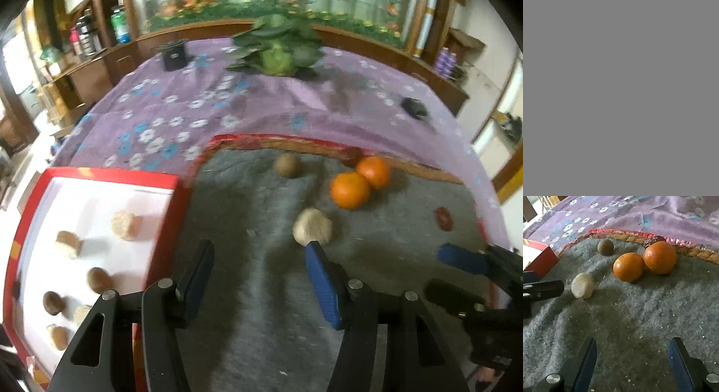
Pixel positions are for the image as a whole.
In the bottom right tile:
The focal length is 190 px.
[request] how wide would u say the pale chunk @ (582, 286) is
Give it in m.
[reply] 0.027 m
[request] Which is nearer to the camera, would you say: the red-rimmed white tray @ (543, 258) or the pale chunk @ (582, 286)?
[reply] the pale chunk
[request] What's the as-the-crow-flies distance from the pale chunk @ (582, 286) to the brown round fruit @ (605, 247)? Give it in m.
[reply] 0.064 m
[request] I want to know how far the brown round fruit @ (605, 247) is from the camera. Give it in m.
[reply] 0.231 m
